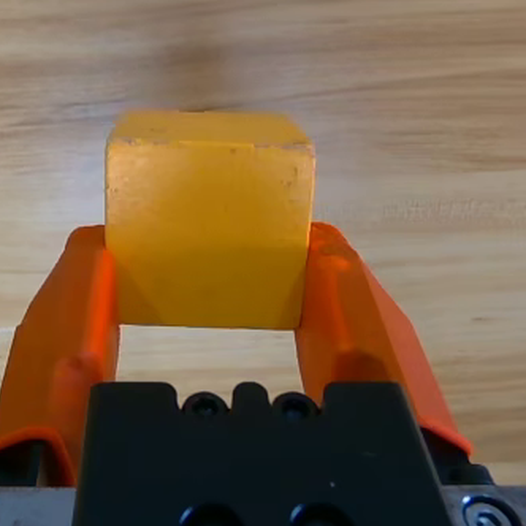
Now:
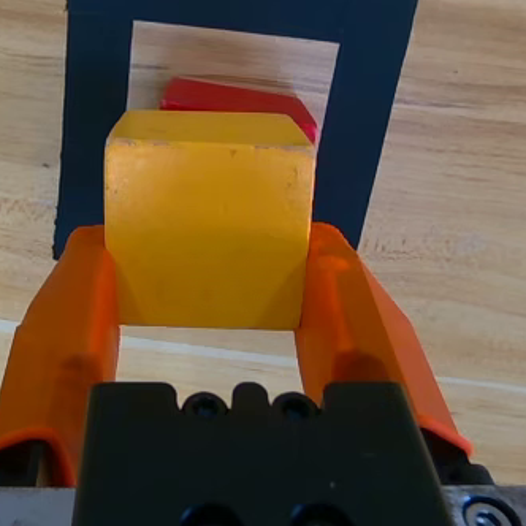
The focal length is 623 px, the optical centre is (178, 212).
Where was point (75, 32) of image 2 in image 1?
out of view
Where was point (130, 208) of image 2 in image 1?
moved
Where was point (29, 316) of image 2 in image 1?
on the gripper
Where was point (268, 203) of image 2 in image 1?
moved
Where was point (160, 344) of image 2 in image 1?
out of view
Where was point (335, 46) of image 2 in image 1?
out of view
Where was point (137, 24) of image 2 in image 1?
out of view
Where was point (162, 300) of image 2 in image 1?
moved
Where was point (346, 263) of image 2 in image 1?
on the gripper
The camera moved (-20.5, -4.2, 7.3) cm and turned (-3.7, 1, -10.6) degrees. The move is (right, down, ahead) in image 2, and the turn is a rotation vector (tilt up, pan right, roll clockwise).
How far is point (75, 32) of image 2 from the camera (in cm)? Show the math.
In image 1: out of view, so can't triangulate
Depth by eye ≈ 18.9 cm
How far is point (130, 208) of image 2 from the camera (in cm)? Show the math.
In image 1: it moved, so can't triangulate
Depth by eye ≈ 12.4 cm
